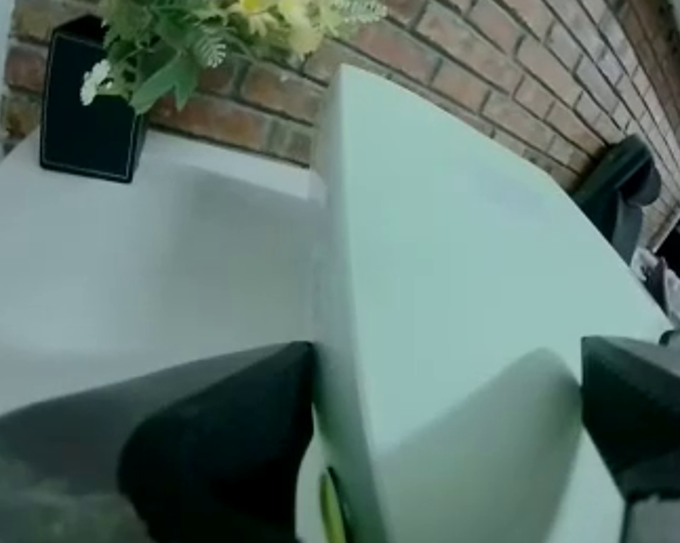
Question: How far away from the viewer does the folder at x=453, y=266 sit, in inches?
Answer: 3.7

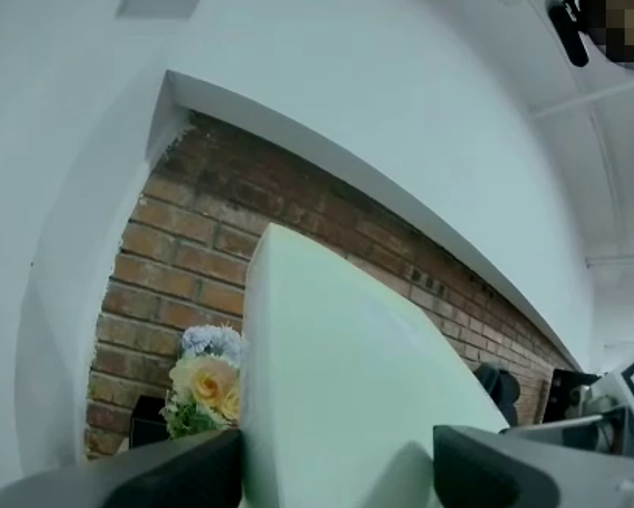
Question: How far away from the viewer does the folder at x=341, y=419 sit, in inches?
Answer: 3.0

